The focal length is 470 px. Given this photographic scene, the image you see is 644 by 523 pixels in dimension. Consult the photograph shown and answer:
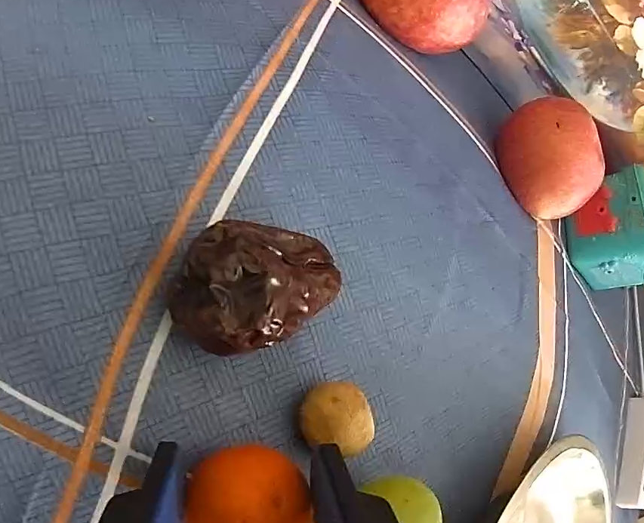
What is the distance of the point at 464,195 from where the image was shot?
0.23 metres

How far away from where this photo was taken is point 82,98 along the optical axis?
124 mm

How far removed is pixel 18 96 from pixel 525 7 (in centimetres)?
30.7

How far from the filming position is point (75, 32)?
127 mm

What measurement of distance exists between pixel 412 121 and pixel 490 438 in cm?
16.0

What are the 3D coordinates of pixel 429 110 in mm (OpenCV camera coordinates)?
(59, -82, 238)

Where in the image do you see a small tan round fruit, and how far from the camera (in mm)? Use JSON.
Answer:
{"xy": [337, 418], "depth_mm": 134}

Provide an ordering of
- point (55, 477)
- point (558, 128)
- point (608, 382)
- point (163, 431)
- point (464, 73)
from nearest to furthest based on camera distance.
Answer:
point (55, 477)
point (163, 431)
point (558, 128)
point (464, 73)
point (608, 382)

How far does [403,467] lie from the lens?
0.17 meters

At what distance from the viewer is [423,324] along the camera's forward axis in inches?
7.49

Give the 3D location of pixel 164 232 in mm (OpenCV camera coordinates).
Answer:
(-46, -9, 132)

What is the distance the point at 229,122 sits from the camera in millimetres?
155

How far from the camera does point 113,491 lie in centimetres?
10.4

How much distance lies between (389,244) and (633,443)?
0.41 meters

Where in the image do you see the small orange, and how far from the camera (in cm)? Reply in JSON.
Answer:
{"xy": [247, 509], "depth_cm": 10.1}

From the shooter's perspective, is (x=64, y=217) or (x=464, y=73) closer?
(x=64, y=217)

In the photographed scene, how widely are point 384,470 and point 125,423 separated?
101 millimetres

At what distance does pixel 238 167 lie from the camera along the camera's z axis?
0.15 metres

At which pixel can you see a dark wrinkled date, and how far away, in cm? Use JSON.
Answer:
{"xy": [254, 286], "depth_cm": 11.4}

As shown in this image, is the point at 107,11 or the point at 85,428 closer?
the point at 85,428
